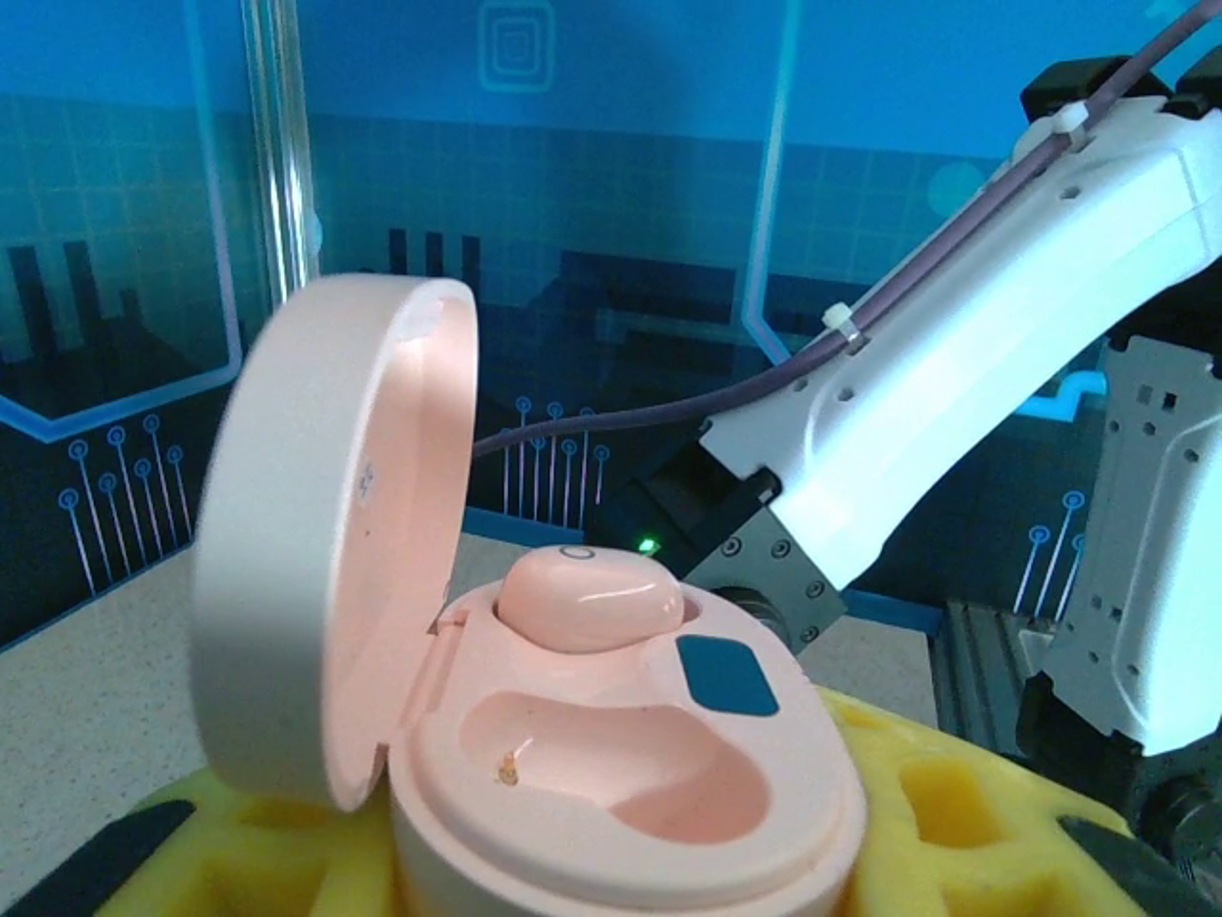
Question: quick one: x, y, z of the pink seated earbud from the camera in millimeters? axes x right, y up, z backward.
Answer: (-4, -17, -89)

